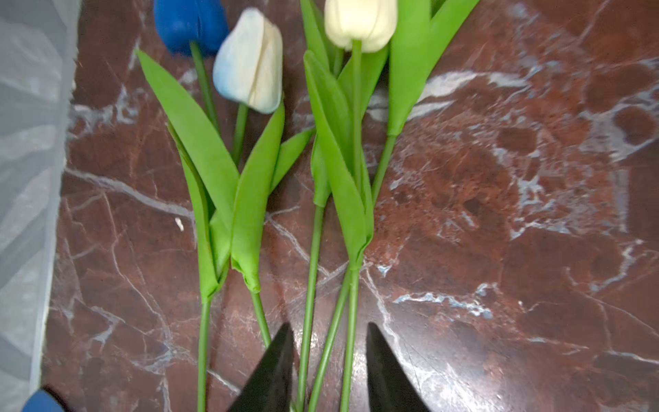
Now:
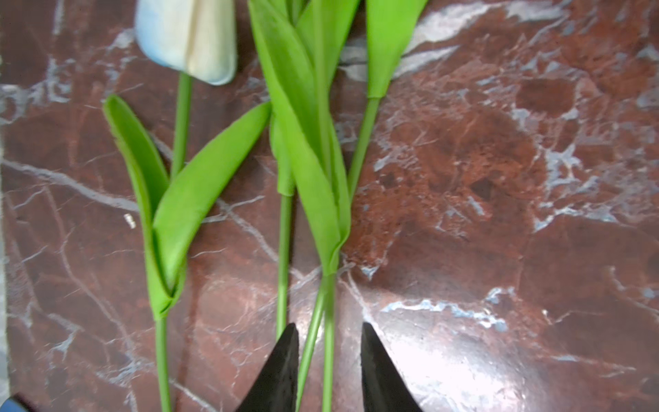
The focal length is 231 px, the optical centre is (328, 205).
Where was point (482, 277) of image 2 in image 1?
[472, 275]
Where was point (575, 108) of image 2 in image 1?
[537, 150]
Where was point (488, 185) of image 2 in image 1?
[476, 203]
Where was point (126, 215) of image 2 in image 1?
[176, 219]
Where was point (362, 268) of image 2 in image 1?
[379, 266]
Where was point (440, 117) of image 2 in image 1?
[441, 151]
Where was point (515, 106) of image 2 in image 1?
[495, 146]
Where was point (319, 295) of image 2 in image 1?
[342, 289]
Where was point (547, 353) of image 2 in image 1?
[522, 336]
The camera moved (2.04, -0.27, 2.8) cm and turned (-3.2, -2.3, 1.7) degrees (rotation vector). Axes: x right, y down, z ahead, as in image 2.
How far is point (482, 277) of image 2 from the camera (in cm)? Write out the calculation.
In image 1: (472, 275)
Lens distortion: small
With the camera's turn undone = (472, 275) rotated by (3.2, 2.3, -1.7) degrees = (485, 258)
Shift in y = 258 - 277 = -19 px
Pixels from centre = 258 - 205 = 53 px
Depth = (focal length * move down - pixels from centre * move ahead) / shift = (231 * (-0.27) - 53 * 2.8) / (-19) = (-62.37 - 148.4) / (-19) = -210.77 / (-19) = 11.1 cm
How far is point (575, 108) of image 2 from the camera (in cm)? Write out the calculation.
In image 1: (537, 150)
Lens distortion: small
With the camera's turn undone = (537, 150) rotated by (3.2, 2.3, -1.7) degrees = (556, 127)
Shift in x = 556 - 575 = -19 px
Pixels from centre = 556 - 328 = 228 px
Depth = (focal length * move right - pixels from centre * move ahead) / shift = (231 * 2.04 - 228 * 2.8) / (-19) = (471.24 - 638.4) / (-19) = -167.16 / (-19) = 8.8 cm
